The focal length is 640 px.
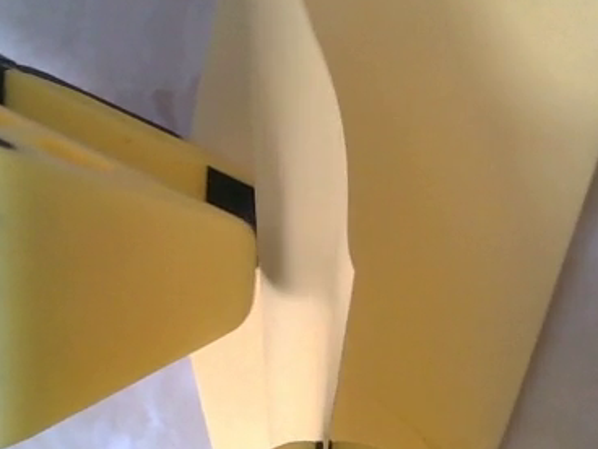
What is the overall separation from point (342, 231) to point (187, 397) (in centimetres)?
6.9

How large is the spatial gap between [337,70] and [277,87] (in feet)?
0.047

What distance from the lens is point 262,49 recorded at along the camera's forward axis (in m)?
0.134

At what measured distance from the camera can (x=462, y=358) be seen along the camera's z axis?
4.04 inches

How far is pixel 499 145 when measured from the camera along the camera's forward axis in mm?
98

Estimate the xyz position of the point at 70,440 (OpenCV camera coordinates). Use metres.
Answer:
(-0.073, 0.069, 0.204)

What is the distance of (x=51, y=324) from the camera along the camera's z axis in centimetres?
7.2

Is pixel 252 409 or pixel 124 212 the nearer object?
pixel 124 212

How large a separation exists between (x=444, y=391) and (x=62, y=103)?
9.2 centimetres

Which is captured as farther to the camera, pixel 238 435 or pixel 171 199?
pixel 238 435

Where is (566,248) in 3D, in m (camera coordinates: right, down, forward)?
(0.038, 0.003, 0.090)

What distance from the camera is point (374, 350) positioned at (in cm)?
11.6

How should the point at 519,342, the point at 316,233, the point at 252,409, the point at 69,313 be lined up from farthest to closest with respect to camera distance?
1. the point at 252,409
2. the point at 316,233
3. the point at 519,342
4. the point at 69,313

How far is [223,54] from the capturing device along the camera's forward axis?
14.7 centimetres

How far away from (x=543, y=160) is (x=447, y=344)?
34 mm

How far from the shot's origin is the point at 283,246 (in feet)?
0.401

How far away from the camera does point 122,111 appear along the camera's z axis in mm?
150

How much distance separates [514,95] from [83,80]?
0.465 feet

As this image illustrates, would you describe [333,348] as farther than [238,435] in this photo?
No

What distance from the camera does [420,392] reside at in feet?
0.356

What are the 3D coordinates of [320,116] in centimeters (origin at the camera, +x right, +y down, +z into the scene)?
(0.4, -2.0, 12.1)

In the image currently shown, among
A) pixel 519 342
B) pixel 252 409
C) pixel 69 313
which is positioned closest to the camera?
pixel 69 313
